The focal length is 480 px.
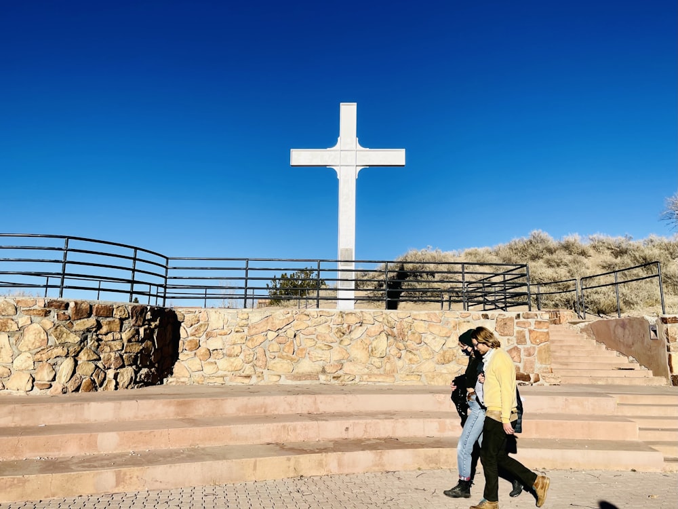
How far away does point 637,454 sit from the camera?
6.34 meters

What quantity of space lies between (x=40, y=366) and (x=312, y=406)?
13.6 feet

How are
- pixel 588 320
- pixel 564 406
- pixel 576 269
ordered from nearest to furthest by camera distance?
pixel 564 406
pixel 588 320
pixel 576 269

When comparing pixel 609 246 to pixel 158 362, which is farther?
pixel 609 246

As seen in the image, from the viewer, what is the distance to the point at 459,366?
9758mm

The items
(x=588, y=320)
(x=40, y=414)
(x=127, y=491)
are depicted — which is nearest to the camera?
(x=127, y=491)

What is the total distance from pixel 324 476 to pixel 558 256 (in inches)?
1061

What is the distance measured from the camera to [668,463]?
6379 mm

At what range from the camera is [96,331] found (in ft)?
25.3

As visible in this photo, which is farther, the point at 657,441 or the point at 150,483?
the point at 657,441

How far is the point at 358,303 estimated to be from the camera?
2062cm

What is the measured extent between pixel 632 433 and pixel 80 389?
842 centimetres

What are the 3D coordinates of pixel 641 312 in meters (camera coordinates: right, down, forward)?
(10.50, 2.02, 16.53)

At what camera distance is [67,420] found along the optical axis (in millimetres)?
6336

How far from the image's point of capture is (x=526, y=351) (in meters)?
9.80

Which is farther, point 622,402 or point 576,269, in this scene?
point 576,269

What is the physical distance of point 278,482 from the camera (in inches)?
216

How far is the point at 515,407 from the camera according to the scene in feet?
15.3

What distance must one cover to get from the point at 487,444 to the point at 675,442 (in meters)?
4.51

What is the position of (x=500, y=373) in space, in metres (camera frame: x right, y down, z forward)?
(1.60, 1.18, 4.73)

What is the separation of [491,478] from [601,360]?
819 cm

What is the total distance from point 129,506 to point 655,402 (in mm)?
8367

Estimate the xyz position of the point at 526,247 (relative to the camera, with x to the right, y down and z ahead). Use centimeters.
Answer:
(1242, -47, 3152)
